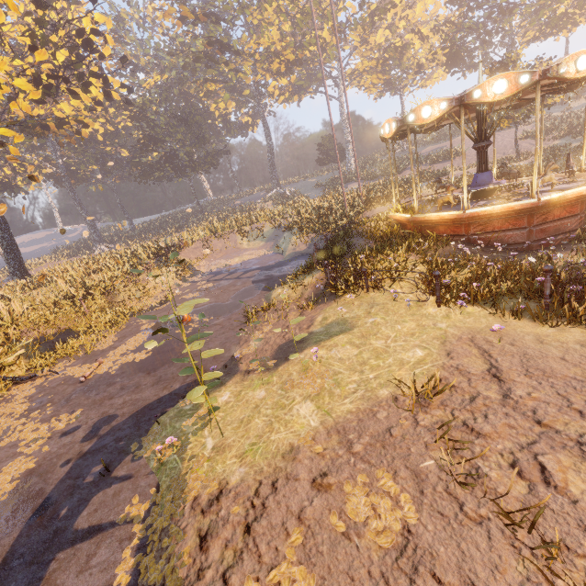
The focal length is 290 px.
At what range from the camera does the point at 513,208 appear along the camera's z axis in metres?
9.61

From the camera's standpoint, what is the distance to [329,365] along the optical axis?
6.05 meters

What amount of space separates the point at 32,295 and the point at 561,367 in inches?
1044

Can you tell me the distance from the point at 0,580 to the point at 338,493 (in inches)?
190

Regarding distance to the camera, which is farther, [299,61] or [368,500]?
[299,61]

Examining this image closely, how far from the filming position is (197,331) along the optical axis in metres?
10.8

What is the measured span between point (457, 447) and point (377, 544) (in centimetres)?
155

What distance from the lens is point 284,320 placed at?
9344 mm

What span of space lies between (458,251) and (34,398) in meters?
14.5

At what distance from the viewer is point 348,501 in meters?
3.41

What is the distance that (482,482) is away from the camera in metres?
3.27

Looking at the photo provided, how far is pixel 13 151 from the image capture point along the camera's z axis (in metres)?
12.8

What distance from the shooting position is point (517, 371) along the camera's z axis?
466 cm

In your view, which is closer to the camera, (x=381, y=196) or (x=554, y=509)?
(x=554, y=509)

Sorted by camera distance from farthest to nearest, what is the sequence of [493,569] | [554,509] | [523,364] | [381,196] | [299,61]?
[299,61], [381,196], [523,364], [554,509], [493,569]

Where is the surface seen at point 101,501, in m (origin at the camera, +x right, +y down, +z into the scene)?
(-3.15, 3.43, 4.84)

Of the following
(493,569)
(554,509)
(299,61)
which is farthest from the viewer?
(299,61)

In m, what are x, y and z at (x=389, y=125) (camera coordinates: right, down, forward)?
(3.81, -6.59, 11.56)

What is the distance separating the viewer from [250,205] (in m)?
47.0

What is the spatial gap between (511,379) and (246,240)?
22.6m

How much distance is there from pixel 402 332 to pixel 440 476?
11.1 feet

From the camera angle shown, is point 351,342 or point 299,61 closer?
point 351,342

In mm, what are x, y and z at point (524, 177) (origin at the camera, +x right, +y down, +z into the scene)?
(11498, -5710, 14571)
